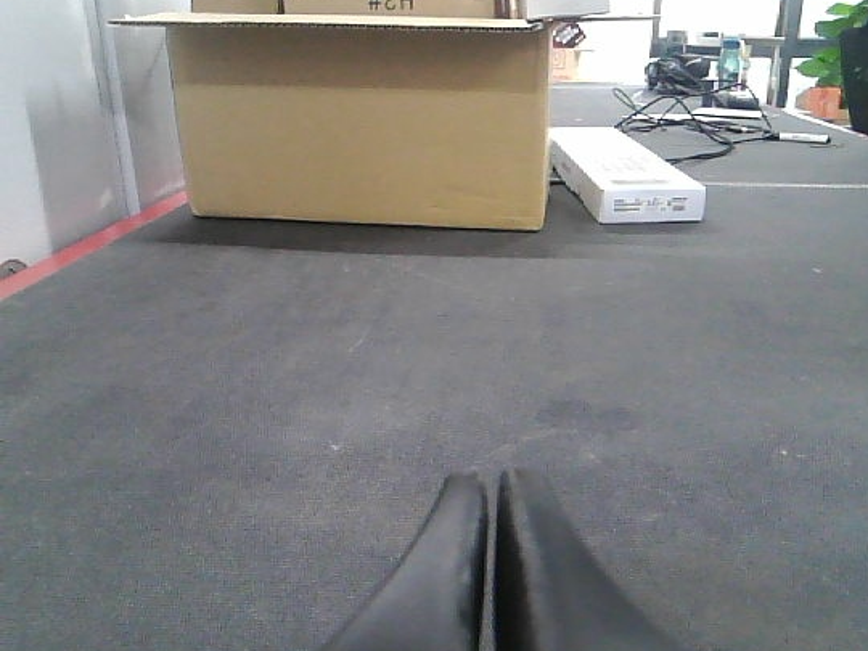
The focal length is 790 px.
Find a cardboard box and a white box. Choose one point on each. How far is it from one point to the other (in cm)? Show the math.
Cardboard box: pixel (338, 119), depth ≈ 95.9 cm
White box: pixel (622, 180), depth ≈ 106.6 cm
Difference in the image plane ≈ 36.3 cm
Depth difference = 106.6 - 95.9 = 10.7 cm
Total distance = √(difference in the image plane² + depth difference²) = √(36.3² + 10.7²) = 37.8 cm
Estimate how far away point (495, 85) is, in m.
0.930
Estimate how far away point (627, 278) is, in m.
0.822
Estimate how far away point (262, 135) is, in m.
0.975
